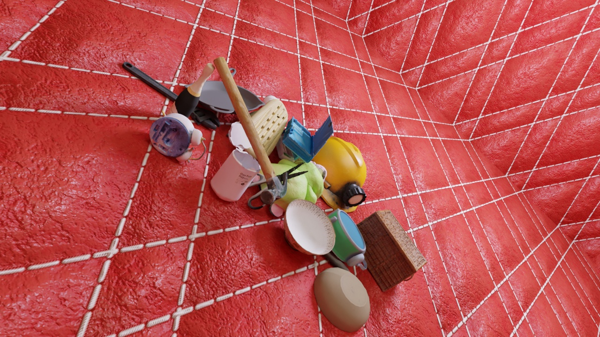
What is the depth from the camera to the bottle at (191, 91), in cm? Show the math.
Opposite edges: (211, 63), (179, 113)
Real span across the line of sight ~ 13.5 cm
Apparent span = sqrt((211 - 179)**2 + (113 - 63)**2) = 59 px
Focal length ~ 430 px
Depth = focal length * real span / apparent span = 430 * 13.5 / 59 = 98.4 cm
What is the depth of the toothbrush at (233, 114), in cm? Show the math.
Opposite edges: (249, 112), (227, 136)
Real span across the line of sight ~ 9.1 cm
Apparent span = sqrt((249 - 227)**2 + (136 - 112)**2) = 33 px
Depth = focal length * real span / apparent span = 430 * 9.1 / 33 = 118.6 cm
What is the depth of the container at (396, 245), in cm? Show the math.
Opposite edges: (367, 217), (408, 280)
Real span across the line of sight ~ 20.4 cm
Apparent span = sqrt((408 - 367)**2 + (280 - 217)**2) = 75 px
Depth = focal length * real span / apparent span = 430 * 20.4 / 75 = 117.0 cm
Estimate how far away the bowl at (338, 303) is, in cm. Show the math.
Opposite edges: (341, 268), (341, 330)
Real span across the line of sight ~ 14.0 cm
Apparent span = 330 - 268 = 62 px
Depth = focal length * real span / apparent span = 430 * 14.0 / 62 = 97.1 cm
